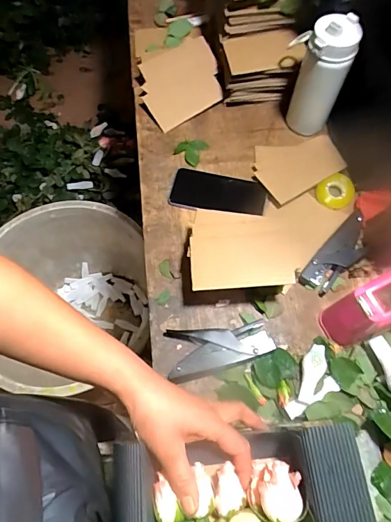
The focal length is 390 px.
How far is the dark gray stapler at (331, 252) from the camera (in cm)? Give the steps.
Opposite edges: (361, 217), (300, 285)
True span across the view ≈ 14.1 cm
Span in the image = √((361 − 300)² + (285 − 217)²) = 91 px
Depth = focal length × true span ÷ span in the image = 390 × 14.1 ÷ 91 = 60.4 cm
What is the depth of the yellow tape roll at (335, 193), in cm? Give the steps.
Opposite edges: (314, 192), (355, 191)
True span across the view ≈ 6.8 cm
Span in the image = √((355 − 314)² + (192 − 191)²) = 41 px
Depth = focal length × true span ÷ span in the image = 390 × 6.8 ÷ 41 = 64.7 cm
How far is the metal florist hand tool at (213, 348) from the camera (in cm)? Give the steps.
Opposite edges: (182, 358), (276, 348)
True span across the view ≈ 13.5 cm
Span in the image = √((276 − 182)² + (358 − 348)²) = 95 px
Depth = focal length × true span ÷ span in the image = 390 × 13.5 ÷ 95 = 55.4 cm
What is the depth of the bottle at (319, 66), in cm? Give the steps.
Opposite edges: (350, 12), (296, 133)
True span across the view ≈ 21.8 cm
Span in the image = √((350 − 296)² + (133 − 12)²) = 133 px
Depth = focal length × true span ÷ span in the image = 390 × 21.8 ÷ 133 = 63.9 cm
